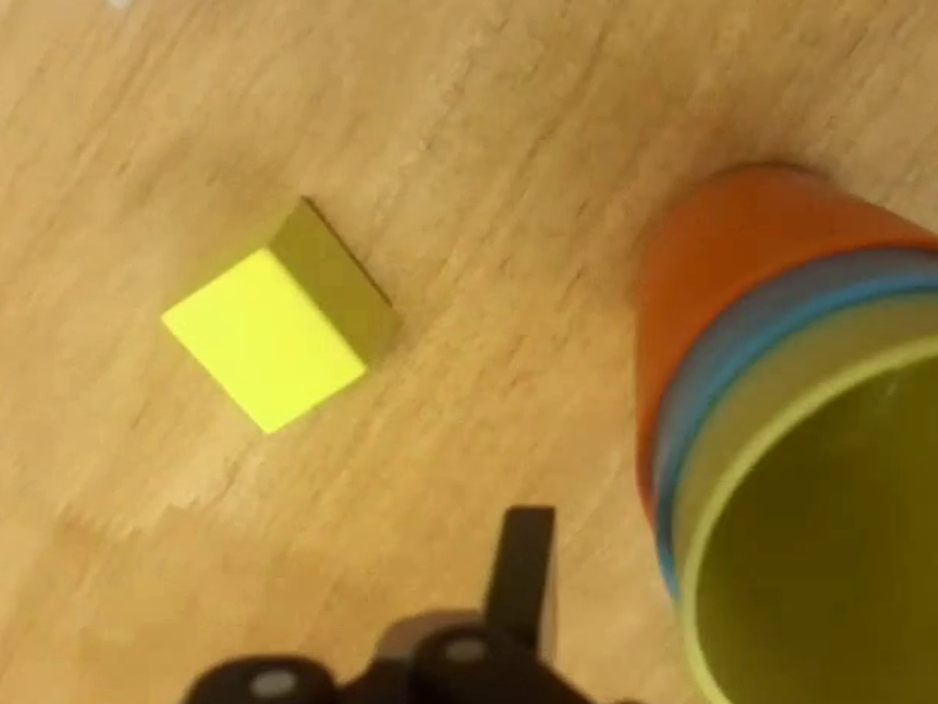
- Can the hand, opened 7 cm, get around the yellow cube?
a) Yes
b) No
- a) Yes
